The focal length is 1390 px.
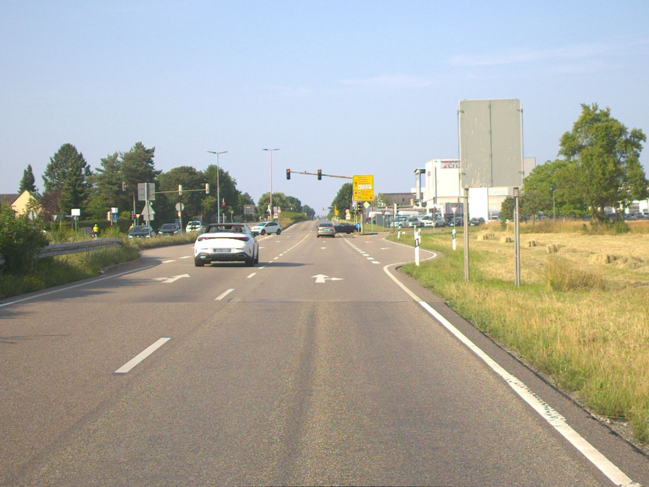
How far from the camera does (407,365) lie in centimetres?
1435

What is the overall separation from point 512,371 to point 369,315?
7.92 m

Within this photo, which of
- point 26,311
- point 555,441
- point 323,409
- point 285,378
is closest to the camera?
point 555,441

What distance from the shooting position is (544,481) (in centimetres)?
814

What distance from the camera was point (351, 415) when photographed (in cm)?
1064

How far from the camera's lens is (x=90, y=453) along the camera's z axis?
8.98 meters

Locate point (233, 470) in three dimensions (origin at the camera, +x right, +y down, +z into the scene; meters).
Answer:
(-0.55, 1.37, 8.45)

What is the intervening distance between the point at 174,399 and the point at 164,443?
226cm

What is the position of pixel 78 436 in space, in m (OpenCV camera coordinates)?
(-1.71, 1.33, 9.69)

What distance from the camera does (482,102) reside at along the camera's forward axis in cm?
3157

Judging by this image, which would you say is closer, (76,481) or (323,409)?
(76,481)

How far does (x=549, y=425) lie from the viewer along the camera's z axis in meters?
10.3

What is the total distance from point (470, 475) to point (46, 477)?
98.8 inches

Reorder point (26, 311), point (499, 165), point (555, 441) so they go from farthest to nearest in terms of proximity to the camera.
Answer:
point (499, 165) > point (26, 311) > point (555, 441)

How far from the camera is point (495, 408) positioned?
1113 centimetres

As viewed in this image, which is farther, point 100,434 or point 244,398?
point 244,398

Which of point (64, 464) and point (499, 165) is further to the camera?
point (499, 165)

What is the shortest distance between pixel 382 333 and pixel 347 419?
303 inches

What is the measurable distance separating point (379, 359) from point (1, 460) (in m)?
6.81

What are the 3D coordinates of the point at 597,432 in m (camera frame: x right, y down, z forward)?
(1.96, 1.35, 10.00)

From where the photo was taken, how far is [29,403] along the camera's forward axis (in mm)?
11352

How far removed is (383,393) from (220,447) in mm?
3095

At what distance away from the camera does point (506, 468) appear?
850cm
